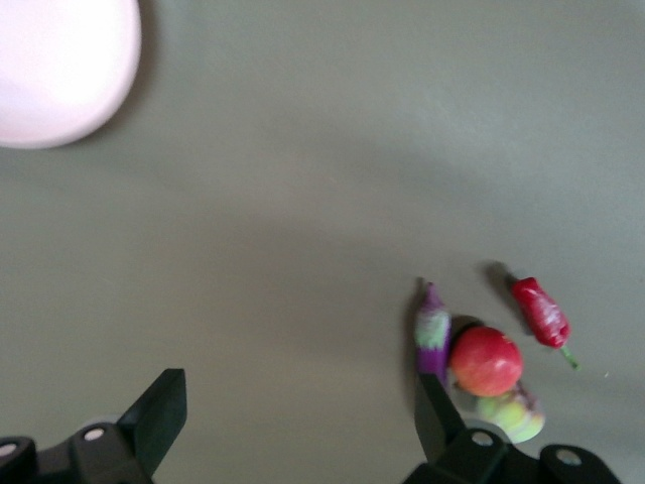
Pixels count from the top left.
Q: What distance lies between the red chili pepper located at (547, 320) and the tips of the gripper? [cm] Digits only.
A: 38.7
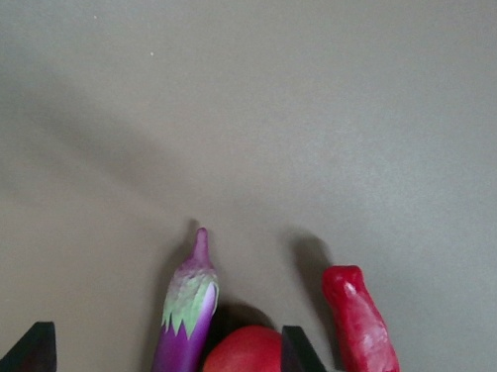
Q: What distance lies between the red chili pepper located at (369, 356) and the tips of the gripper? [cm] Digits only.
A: 18.3
